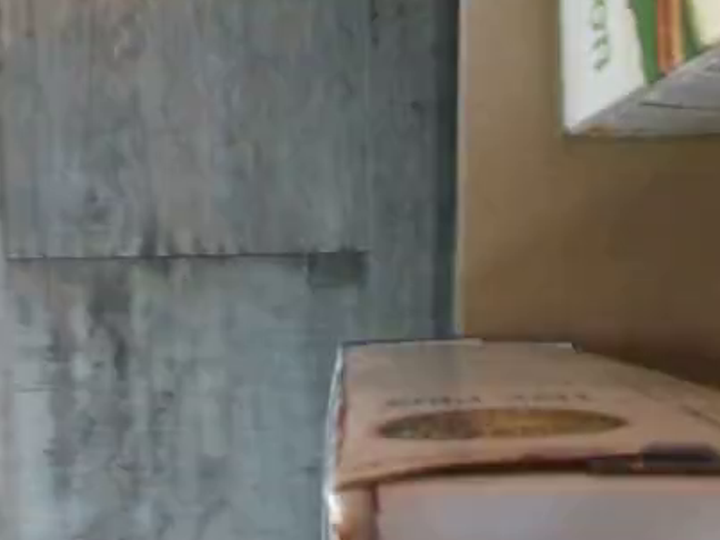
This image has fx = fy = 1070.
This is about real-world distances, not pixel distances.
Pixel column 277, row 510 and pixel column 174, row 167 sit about 13.2cm from each other.
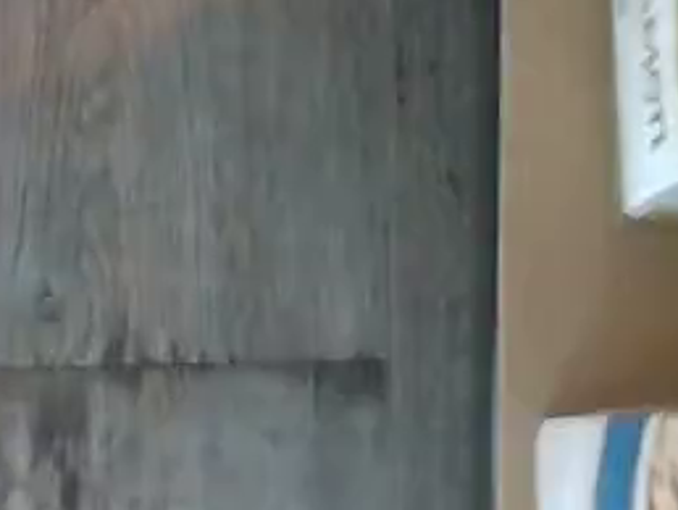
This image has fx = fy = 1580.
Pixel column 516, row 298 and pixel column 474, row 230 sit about 8.3cm from each other.
